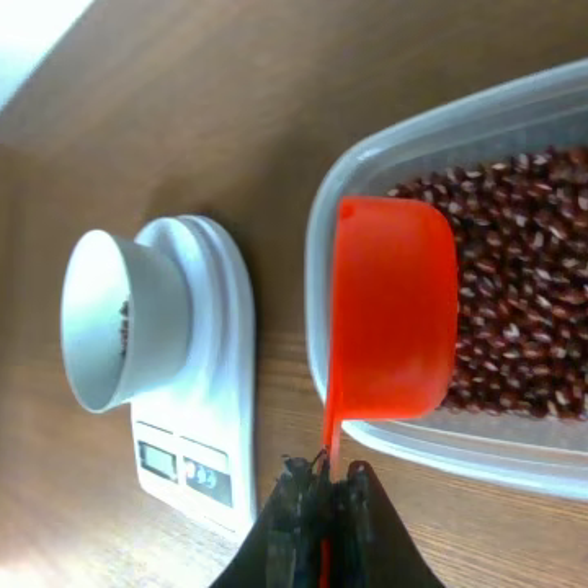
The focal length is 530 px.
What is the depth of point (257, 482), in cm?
36.0
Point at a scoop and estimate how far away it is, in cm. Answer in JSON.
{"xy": [396, 283], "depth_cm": 11.4}
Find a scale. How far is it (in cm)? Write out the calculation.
Pixel: (191, 415)
Edge pixels: (191, 216), (194, 516)
Apparent span = sqrt((194 - 191)^2 + (516 - 216)^2) = 300 px
Physical span: about 22.0 cm
Depth = focal length * physical span / apparent span = 530 * 22.0 / 300 = 38.9 cm
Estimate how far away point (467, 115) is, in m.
0.17
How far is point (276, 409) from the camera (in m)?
0.35
